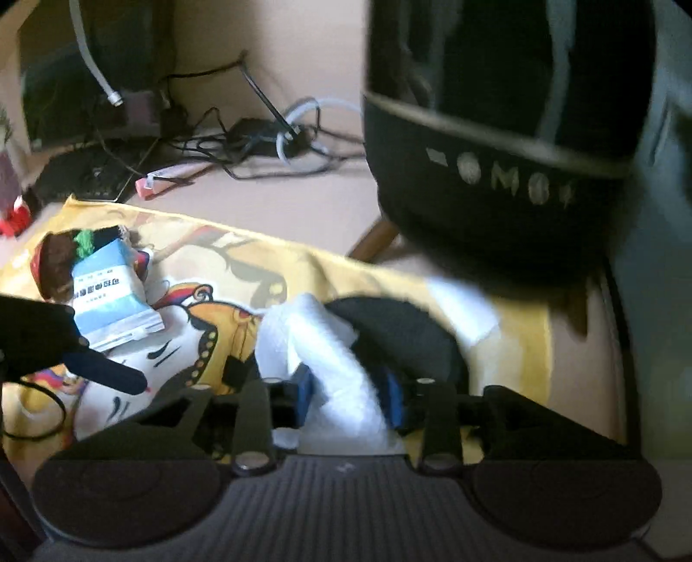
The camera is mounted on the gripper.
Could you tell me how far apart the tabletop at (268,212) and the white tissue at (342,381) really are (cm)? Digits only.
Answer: 27
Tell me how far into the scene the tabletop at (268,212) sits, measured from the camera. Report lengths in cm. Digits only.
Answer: 34
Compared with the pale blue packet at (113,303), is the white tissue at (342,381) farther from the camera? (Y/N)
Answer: N.
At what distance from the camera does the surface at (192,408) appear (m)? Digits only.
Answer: 0.07
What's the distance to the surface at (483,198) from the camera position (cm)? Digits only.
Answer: 15
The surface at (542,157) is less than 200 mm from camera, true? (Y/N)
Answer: Y.
